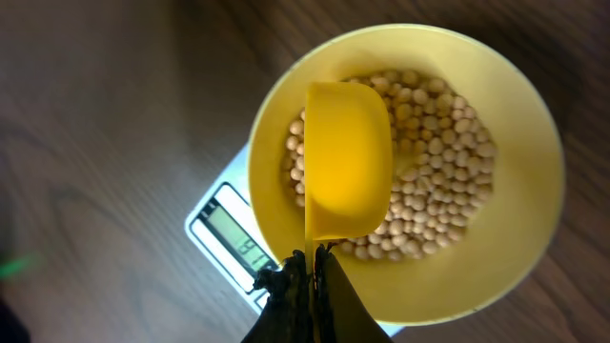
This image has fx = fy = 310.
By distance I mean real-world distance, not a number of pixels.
What's the as-the-crow-flies distance from the point at (415,284) to the point at (127,145)?
around 23.9 cm
What's the as-the-crow-flies distance from the point at (22,210) to the point at (594,105)?
around 45.9 cm
What's the as-the-crow-flies distance from the point at (550,170) to the point at (283,284)?
around 10.2 cm
Compute the depth of the point at (415,284) in camera coordinates.
around 14.3 cm
Is the point at (22,210) nearer the camera than the point at (550,170), or is it the reverse?
the point at (550,170)
Is the point at (127,145) or is the point at (283,284) the farther one from the camera?
the point at (127,145)
